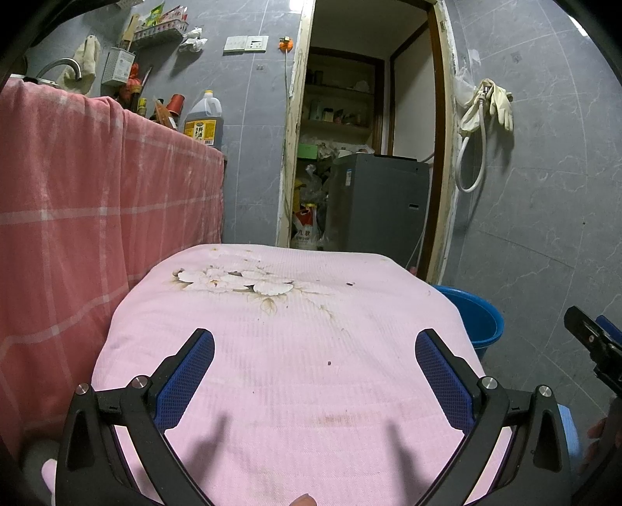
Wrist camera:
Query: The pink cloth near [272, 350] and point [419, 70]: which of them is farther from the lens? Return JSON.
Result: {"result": "point [419, 70]"}
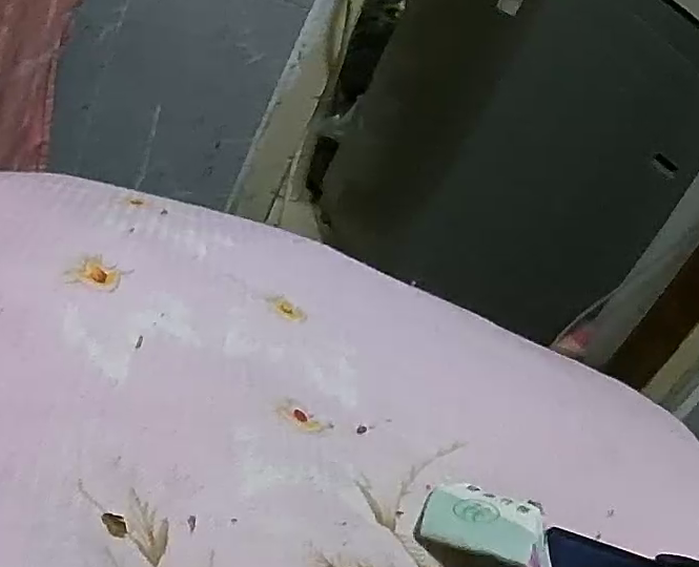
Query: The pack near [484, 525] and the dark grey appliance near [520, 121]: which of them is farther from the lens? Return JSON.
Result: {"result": "dark grey appliance"}
